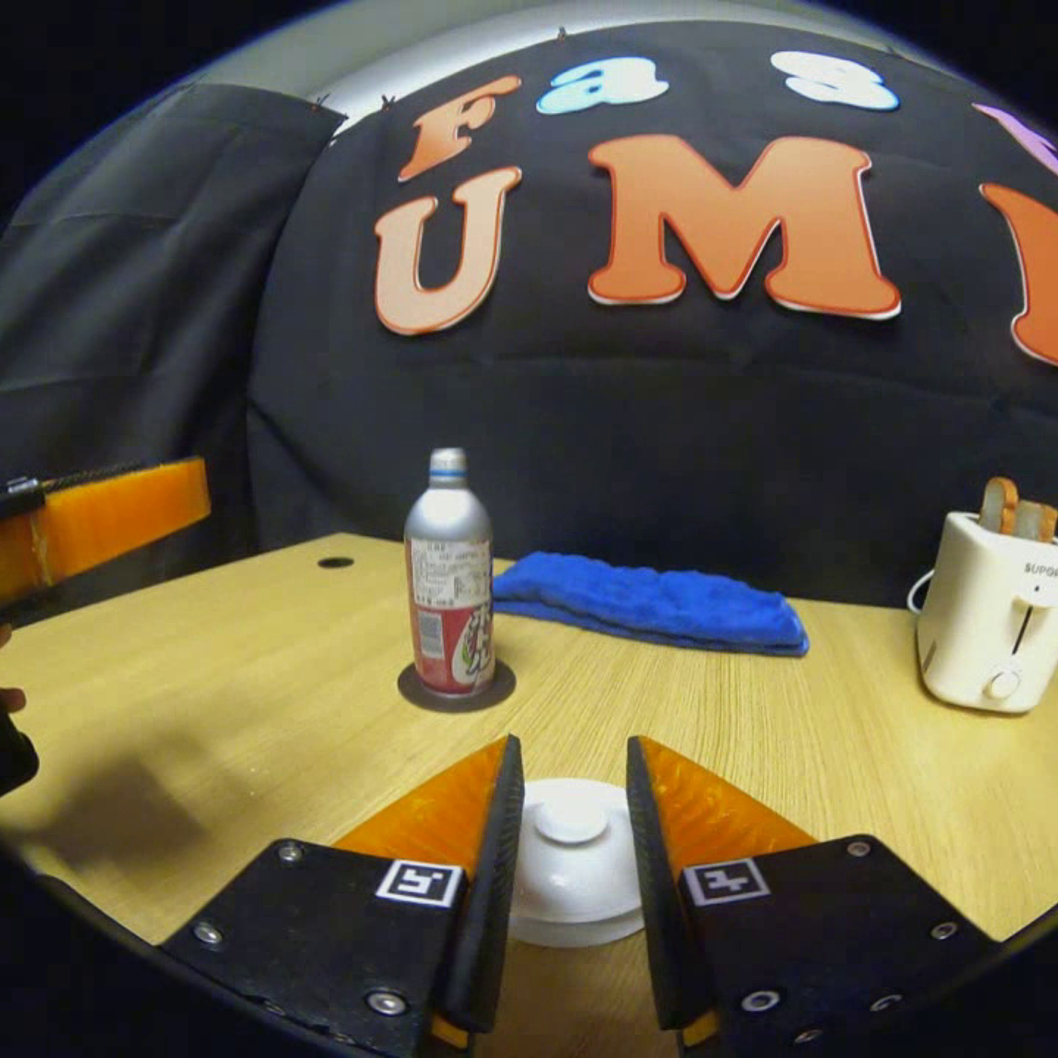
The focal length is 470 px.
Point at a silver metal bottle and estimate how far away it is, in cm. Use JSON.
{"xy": [450, 526], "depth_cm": 28.9}
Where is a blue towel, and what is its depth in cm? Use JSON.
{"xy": [698, 612], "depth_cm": 46.2}
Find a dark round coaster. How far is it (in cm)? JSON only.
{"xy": [443, 703], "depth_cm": 32.6}
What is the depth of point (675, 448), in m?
0.539
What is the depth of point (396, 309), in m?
0.640
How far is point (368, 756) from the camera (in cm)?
25.7
